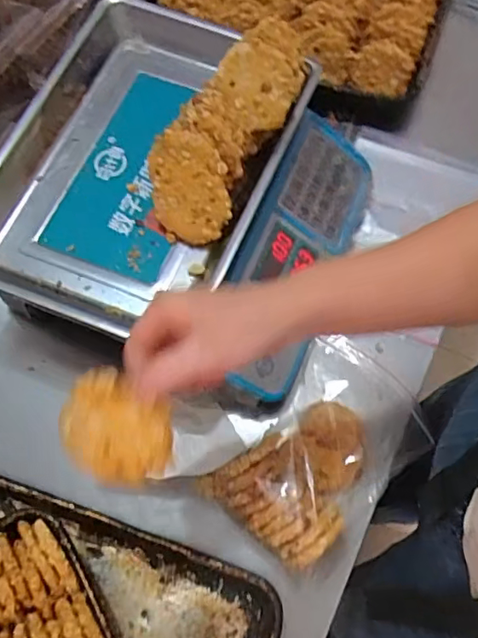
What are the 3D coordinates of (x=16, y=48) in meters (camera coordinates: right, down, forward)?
(-0.267, -0.322, 0.675)

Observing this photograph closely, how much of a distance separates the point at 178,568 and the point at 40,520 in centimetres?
15.4

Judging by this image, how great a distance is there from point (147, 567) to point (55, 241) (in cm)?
34.2

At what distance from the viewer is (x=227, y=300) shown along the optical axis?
36.2cm

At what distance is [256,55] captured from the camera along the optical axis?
0.525 m

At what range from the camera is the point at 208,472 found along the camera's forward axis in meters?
0.527

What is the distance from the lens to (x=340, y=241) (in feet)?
2.073

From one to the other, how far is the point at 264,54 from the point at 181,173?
0.136 metres

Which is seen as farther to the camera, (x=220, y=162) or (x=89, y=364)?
(x=89, y=364)

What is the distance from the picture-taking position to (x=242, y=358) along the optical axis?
0.355 m

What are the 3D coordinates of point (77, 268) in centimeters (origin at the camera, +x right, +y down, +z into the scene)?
(-15.8, -4.8, 53.2)

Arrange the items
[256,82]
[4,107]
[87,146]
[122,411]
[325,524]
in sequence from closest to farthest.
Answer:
[122,411], [325,524], [256,82], [87,146], [4,107]

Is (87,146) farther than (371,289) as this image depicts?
Yes

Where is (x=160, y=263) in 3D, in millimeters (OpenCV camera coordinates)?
(-78, -53, 535)

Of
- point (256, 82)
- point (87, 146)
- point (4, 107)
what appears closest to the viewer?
point (256, 82)

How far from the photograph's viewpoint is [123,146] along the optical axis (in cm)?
59.2

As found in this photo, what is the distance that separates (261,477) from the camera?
1.635ft

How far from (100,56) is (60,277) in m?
0.278

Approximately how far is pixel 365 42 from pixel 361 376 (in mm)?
461

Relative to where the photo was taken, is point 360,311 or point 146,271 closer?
point 360,311

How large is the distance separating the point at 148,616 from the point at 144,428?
27.0 centimetres

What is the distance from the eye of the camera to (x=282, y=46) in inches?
22.48

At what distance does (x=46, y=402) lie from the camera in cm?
61.7
